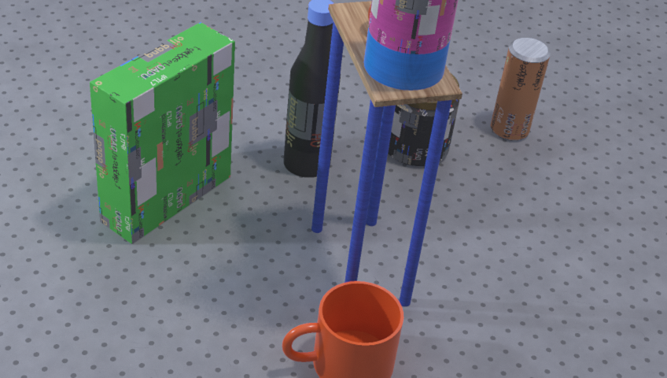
* **the box seen at x=163, y=130 distance to camera (centimeters):** 115.9
* **the can seen at x=520, y=88 distance from viewpoint (centimeters):** 136.5
* **the spot at pixel x=19, y=33 depth (centimeters):** 150.8
